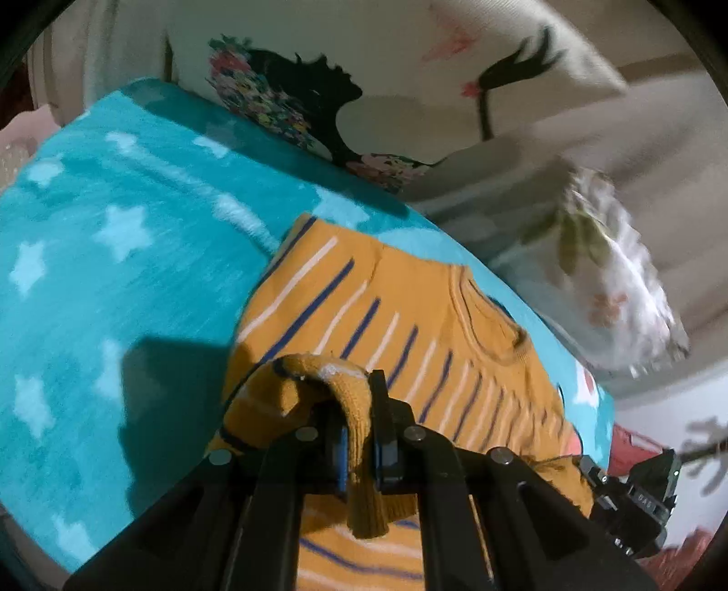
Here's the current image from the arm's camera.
### Where in the image do you see the small mustard-yellow knit sweater, and how far from the camera (in mm)? Return JSON.
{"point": [410, 328], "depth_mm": 227}

